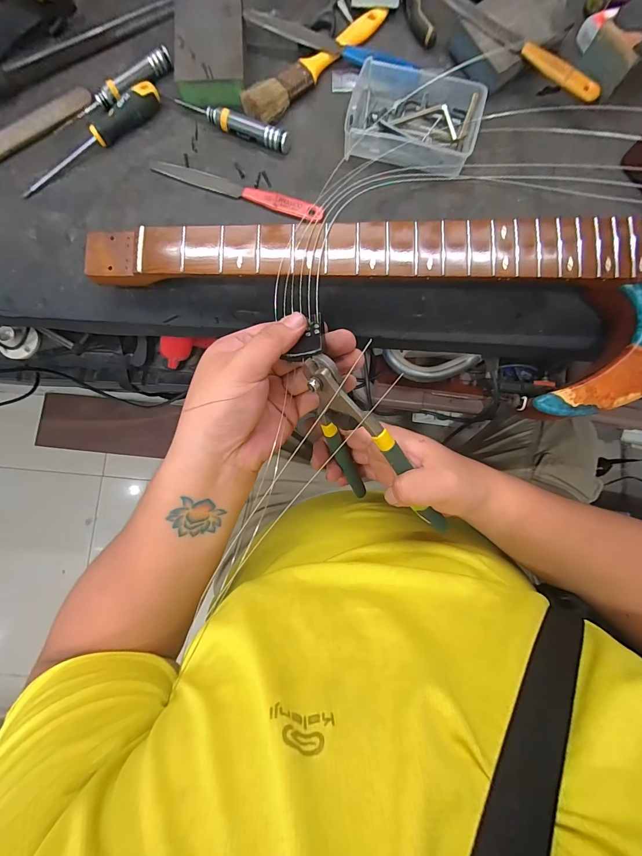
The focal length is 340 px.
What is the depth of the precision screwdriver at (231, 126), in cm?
34.4
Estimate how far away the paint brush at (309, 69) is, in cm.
34.6
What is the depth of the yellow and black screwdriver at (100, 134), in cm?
34.1
